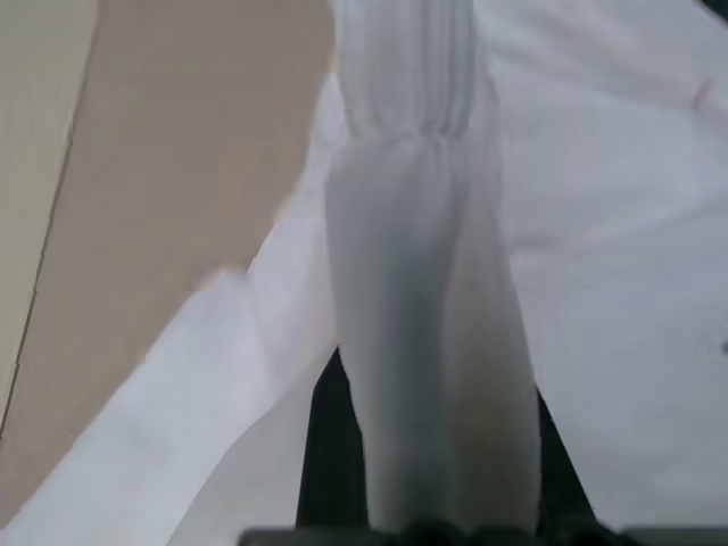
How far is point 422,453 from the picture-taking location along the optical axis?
0.090 m

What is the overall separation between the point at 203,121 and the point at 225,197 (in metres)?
0.055

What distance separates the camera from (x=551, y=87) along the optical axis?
0.212 metres

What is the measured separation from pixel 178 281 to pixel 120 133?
0.355ft

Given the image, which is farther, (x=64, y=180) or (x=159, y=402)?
(x=64, y=180)

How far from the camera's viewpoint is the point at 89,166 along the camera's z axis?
0.259 m

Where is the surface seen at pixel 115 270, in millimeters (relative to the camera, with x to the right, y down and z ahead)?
(-128, -2, 231)

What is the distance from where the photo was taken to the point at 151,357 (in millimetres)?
208

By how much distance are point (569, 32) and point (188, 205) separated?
0.222 metres

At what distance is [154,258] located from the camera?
0.231 meters

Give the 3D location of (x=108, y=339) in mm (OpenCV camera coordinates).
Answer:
(-125, 32, 219)

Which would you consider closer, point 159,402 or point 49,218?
point 159,402

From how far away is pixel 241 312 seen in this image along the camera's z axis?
0.617 feet

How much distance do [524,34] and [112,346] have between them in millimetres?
252

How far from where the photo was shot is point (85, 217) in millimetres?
246

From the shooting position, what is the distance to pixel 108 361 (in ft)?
0.711

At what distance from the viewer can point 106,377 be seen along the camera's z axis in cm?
21.5

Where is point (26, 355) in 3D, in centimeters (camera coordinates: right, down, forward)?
(-16.9, 4.1, 22.4)

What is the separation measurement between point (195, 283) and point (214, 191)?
0.053 m

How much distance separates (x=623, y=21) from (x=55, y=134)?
335mm
